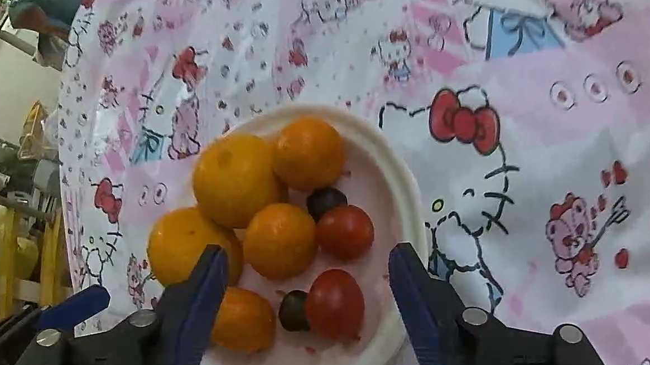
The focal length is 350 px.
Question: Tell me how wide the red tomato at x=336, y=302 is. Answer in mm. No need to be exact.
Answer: 30 mm

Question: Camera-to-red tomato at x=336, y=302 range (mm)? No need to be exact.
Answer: 162 mm

